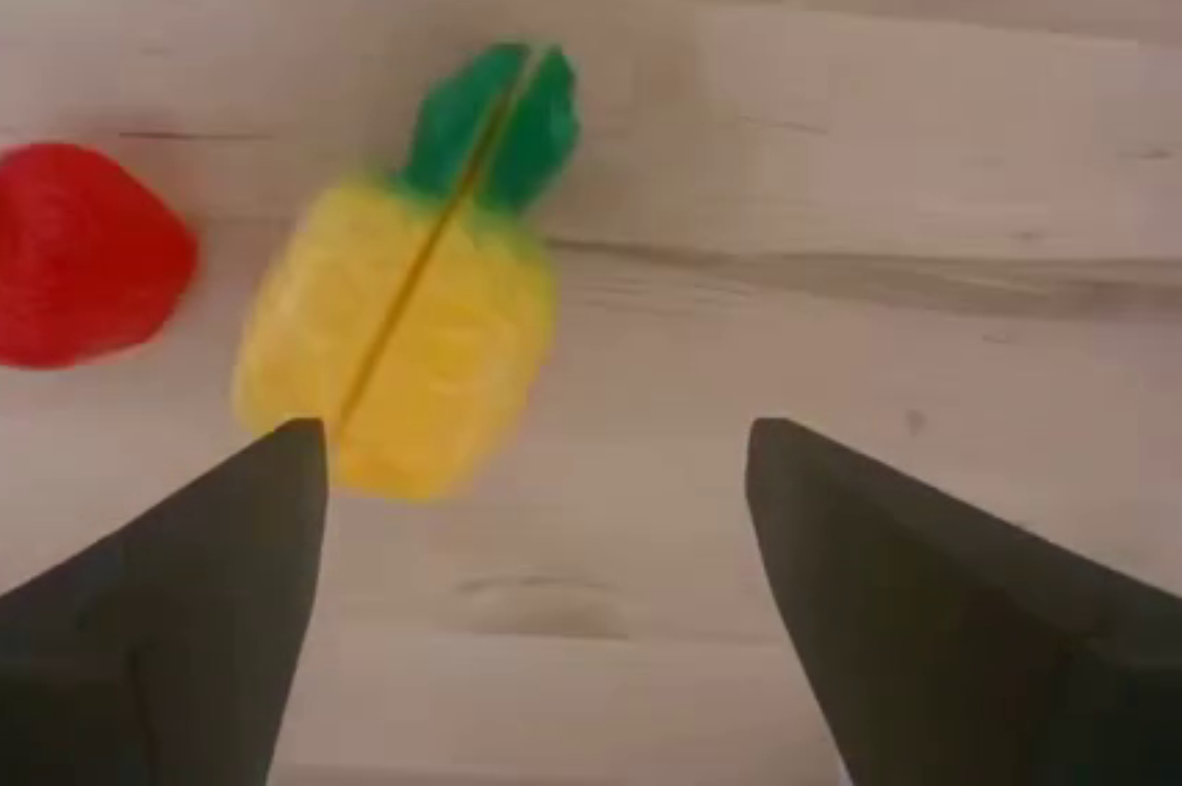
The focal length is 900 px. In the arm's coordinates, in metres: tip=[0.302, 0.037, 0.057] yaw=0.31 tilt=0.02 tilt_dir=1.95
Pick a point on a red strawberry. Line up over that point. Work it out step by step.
Red strawberry: at (59, 244)
Spot straight below the gripper: (532, 339)
Gap right in the image: about -0.074 m
Gap up in the image: about 0.013 m
Image right, in the arm's axes = (cos(yaw), sin(yaw)) = (cos(0.31), sin(0.31)) = (0.952, 0.305)
Image up, in the arm's axes = (-sin(yaw), cos(yaw)) = (-0.305, 0.952)
Move = gap right * image right + gap up * image up = -0.074 * (0.952, 0.305) + 0.013 * (-0.305, 0.952) = (-0.074, -0.010) m
Target = tip + move = (0.302, 0.037) + (-0.074, -0.010) = (0.228, 0.027) m
Distance to move = sqrt((-0.074)^2 + (-0.010)^2) = 0.075 m
Lined up to begin with (within 0.02 m)? 0.075 >= 0.02, so no
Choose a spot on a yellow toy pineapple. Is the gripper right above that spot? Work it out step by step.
Yellow toy pineapple: at (402, 311)
Spot straight below the gripper: (532, 339)
Gap right in the image: about -0.019 m
Gap up in the image: about 0.006 m
Image right, in the arm's axes = (cos(yaw), sin(yaw)) = (cos(0.31), sin(0.31)) = (0.952, 0.305)
Image up, in the arm's axes = (-sin(yaw), cos(yaw)) = (-0.305, 0.952)
Move = gap right * image right + gap up * image up = -0.019 * (0.952, 0.305) + 0.006 * (-0.305, 0.952) = (-0.020, 0.000) m
Target = tip + move = (0.302, 0.037) + (-0.020, 0.000) = (0.282, 0.037) m
Distance to move = sqrt((-0.020)^2 + 0.000^2) = 0.02000 m
Lined up (within 0.02 m)? 0.02000 >= 0.02, so no
